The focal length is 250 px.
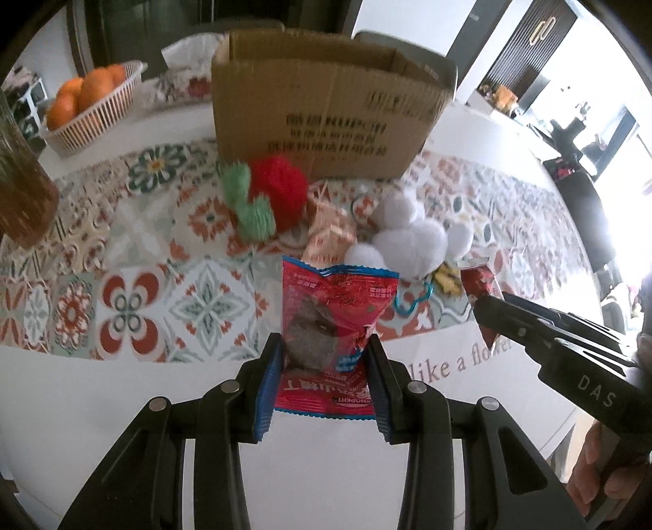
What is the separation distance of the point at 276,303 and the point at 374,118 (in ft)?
0.672

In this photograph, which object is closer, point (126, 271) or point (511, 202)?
point (126, 271)

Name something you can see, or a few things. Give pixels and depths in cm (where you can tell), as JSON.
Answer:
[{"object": "patterned worktop", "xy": [73, 261]}, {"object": "red pom-pom", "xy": [277, 192], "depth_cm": 21.2}, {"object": "open carton", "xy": [326, 118], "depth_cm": 20.1}, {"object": "red snack bag", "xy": [334, 322], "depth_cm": 10.4}]

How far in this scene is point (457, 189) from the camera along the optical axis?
353 millimetres

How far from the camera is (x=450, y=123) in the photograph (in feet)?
1.473

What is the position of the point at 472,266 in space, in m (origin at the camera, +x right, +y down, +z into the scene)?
(0.099, -0.007, 0.144)

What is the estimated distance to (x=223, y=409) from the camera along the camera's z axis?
0.217 ft

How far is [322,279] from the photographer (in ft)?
0.352

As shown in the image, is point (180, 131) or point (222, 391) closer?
point (222, 391)

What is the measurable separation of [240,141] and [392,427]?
9.84 inches

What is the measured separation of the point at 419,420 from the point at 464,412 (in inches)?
0.77

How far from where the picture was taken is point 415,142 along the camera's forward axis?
0.242 m

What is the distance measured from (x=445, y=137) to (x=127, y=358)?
0.622m

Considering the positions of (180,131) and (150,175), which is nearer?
(150,175)

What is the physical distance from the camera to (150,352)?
0.190 metres

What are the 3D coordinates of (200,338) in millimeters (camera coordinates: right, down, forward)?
(-113, 56, 206)

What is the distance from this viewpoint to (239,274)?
23.5 centimetres

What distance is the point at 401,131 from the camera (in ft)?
0.737
